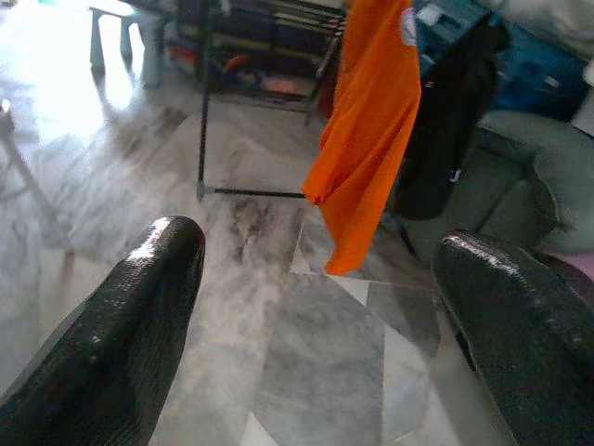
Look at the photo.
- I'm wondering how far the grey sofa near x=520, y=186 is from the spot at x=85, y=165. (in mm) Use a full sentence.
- In the real scene, the spot at x=85, y=165 and the grey sofa near x=520, y=186 are separated by 1231 millimetres, point to point.
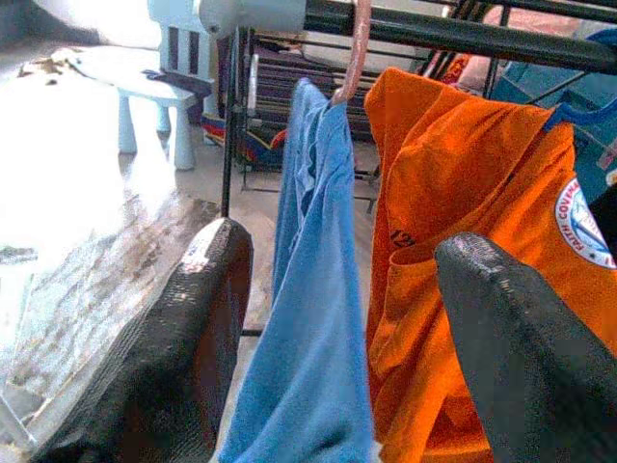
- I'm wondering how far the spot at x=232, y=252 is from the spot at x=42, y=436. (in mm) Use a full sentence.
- In the real scene, the spot at x=42, y=436 and the spot at x=232, y=252 are separated by 897 millimetres, point to point.
